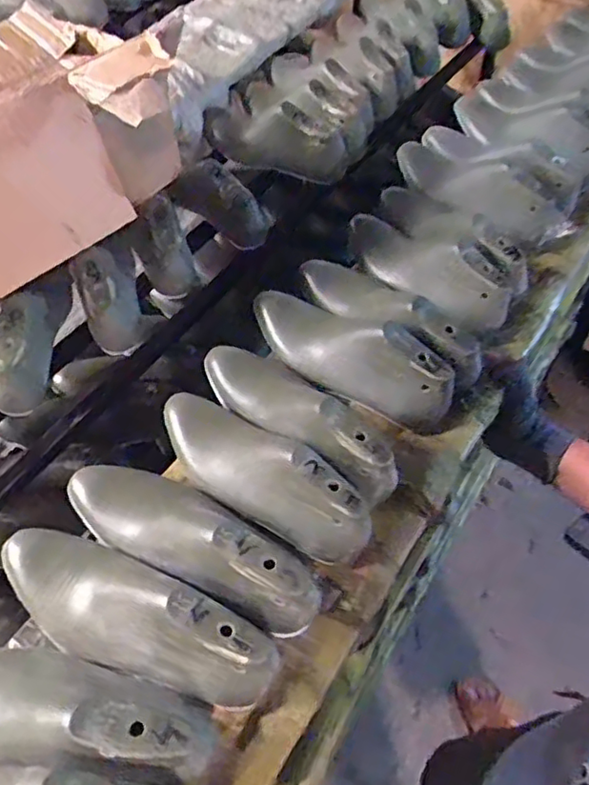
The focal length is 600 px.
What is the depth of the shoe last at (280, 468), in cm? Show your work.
Opposite edges: (163, 412), (369, 540)
True size ≈ 21.3 cm
Apparent size = √((369 - 163)² + (540 - 412)²) = 243 px
Depth = focal length × true size / apparent size = 600 × 21.3 / 243 = 52.6 cm
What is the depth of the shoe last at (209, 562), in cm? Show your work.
Opposite edges: (70, 478), (319, 611)
True size ≈ 23.4 cm
Apparent size = √((319 - 70)² + (611 - 478)²) = 282 px
Depth = focal length × true size / apparent size = 600 × 23.4 / 282 = 49.8 cm
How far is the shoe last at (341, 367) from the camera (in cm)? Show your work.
Opposite edges: (253, 305), (451, 400)
True size ≈ 21.6 cm
Apparent size = √((451 - 253)² + (400 - 305)²) = 220 px
Depth = focal length × true size / apparent size = 600 × 21.6 / 220 = 58.9 cm
